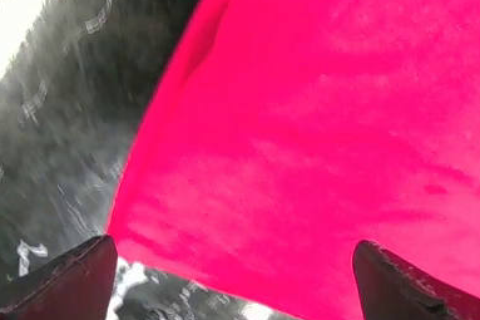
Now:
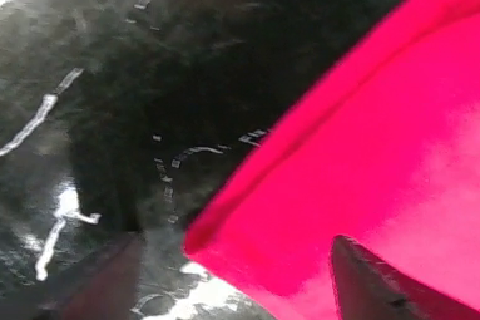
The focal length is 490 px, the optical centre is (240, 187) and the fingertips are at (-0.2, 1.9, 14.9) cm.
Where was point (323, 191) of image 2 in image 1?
[175, 187]
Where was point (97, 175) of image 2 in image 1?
[35, 221]
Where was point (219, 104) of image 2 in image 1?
[89, 158]
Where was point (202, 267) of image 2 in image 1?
[122, 259]
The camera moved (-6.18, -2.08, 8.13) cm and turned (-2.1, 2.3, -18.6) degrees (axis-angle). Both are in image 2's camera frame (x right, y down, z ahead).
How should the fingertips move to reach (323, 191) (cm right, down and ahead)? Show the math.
In image 1: (175, 187)
Lens distortion: small
With the camera's turn undone = (175, 187) rotated by (2.1, -2.3, 18.6) degrees = (161, 145)
Shift in x = 161 - 323 = -162 px
Pixels from centre = 161 - 240 = -79 px
Depth = (focal length × move right - pixels from centre × move ahead) / shift = (490 × (-6.18) - (-79) × 8.13) / (-162) = (-3028.2 - (-642.27)) / (-162) = -2385.93 / (-162) = 14.7 cm
Right of the camera = (x - centre x) × depth / focal length = (323 - 240) × 14.7 / 490 = 2.5 cm
Down from the camera = (y - centre y) × depth / focal length = (191 - 187) × 14.7 / 490 = 0.1 cm
From the fingertips = (right, down, depth) - fingertips = (2.5, 0.1, 14.7) - (-0.2, 1.9, 14.9) = (2.7, -1.8, -0.2) cm
Between the fingers? maybe
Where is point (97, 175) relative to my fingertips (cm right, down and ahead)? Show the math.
In image 1: (35, 221)
Lens distortion: small
With the camera's turn undone = (35, 221) rotated by (2.1, -2.3, 18.6) degrees = (14, 132)
Shift in x = 14 - 97 = -83 px
Pixels from centre = 14 - 240 = -226 px
Depth = (focal length × move right - pixels from centre × move ahead) / shift = (490 × (-6.18) - (-226) × 8.13) / (-83) = (-3028.2 - (-1837.38)) / (-83) = -1190.82 / (-83) = 14.3 cm
Right of the camera = (x - centre x) × depth / focal length = (97 - 240) × 14.3 / 490 = -4.2 cm
Down from the camera = (y - centre y) × depth / focal length = (175 - 187) × 14.3 / 490 = -0.4 cm
From the fingertips = (right, down, depth) - fingertips = (-4.2, -0.4, 14.3) - (-0.2, 1.9, 14.9) = (-4.0, -2.3, -0.6) cm
Between the fingers? no
